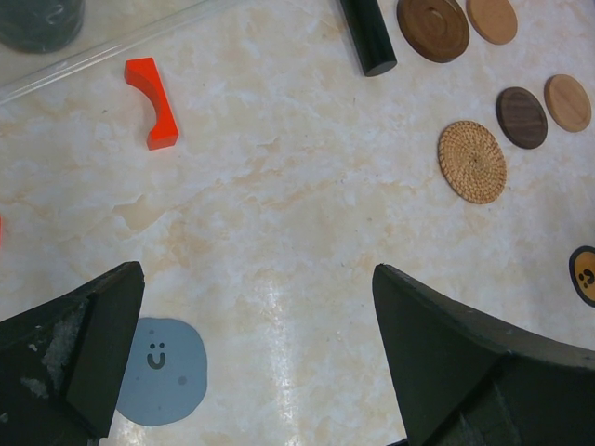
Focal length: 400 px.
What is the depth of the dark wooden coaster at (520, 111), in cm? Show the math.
Physical size ≈ 8.9 cm
Edges: (507, 88), (536, 147)
Size in pixels = √((536 - 507)² + (147 - 88)²) = 66 px
Distance = focal length × physical size / size in pixels = 400 × 8.9 / 66 = 53.9 cm
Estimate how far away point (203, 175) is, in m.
0.375
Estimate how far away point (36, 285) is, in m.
0.310
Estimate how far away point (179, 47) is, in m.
0.393
